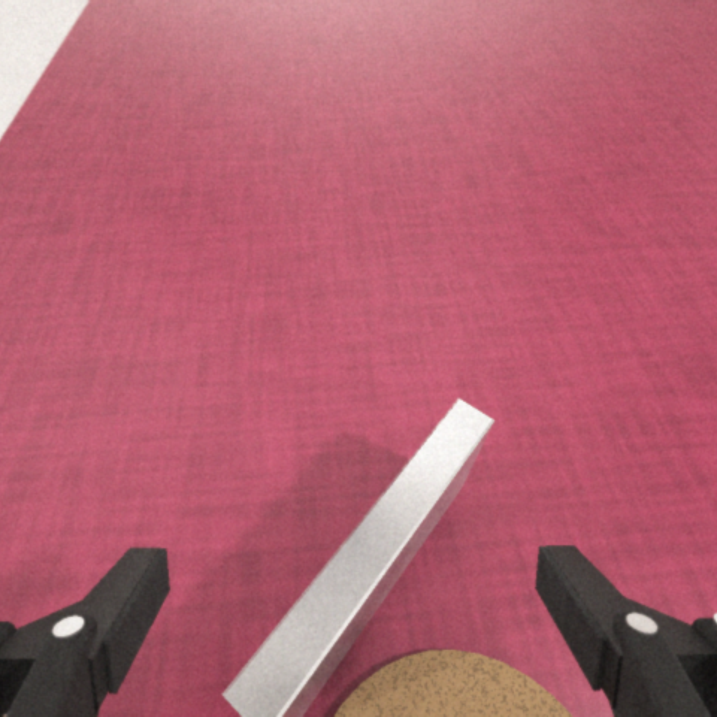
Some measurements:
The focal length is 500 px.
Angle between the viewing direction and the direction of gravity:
38°
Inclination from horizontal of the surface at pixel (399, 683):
0°
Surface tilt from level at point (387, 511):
0°
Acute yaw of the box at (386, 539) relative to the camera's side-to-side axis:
52°
